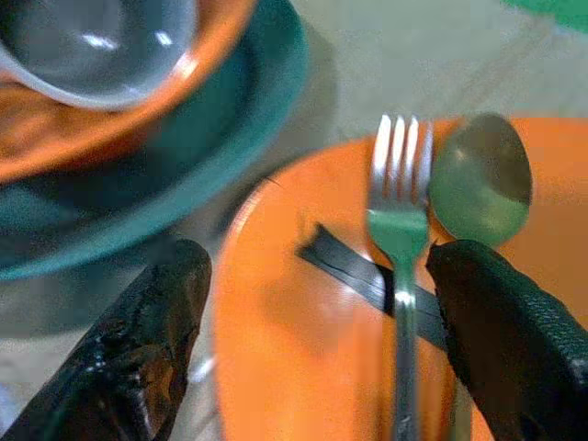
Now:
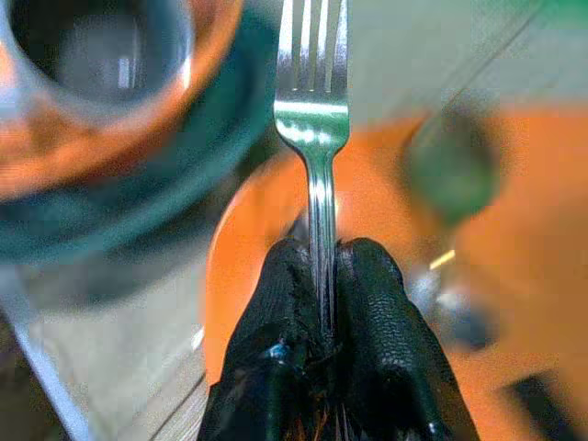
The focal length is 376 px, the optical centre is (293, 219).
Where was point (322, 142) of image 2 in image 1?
moved
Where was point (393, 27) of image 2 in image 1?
[406, 28]
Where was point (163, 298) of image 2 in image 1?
hidden
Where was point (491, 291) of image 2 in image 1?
hidden
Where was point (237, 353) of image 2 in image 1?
on the gripper
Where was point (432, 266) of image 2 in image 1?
hidden
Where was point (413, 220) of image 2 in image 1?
hidden
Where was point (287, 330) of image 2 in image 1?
on the gripper
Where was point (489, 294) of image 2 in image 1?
hidden
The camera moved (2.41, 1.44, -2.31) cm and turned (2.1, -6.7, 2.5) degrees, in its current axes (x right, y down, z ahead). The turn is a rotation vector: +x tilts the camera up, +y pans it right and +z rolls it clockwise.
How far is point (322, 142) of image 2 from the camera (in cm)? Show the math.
Match in image 1: it moved, so can't triangulate
Depth ≈ 10.8 cm
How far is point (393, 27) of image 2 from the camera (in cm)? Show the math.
Match in image 1: (406, 28)
Lens distortion: small
Without the rotation = (406, 28) rotated by (-2.1, 6.7, -2.5) degrees = (445, 32)
Parallax in x = 445 - 393 = 52 px
Pixels from centre = 445 - 293 = 152 px
Depth = (focal length * move right - pixels from centre * move ahead) / parallax = (376 * 2.41 - 152 * (-2.31)) / 52 = (906.16 - (-351.12)) / 52 = 1257.28 / 52 = 24.2 cm
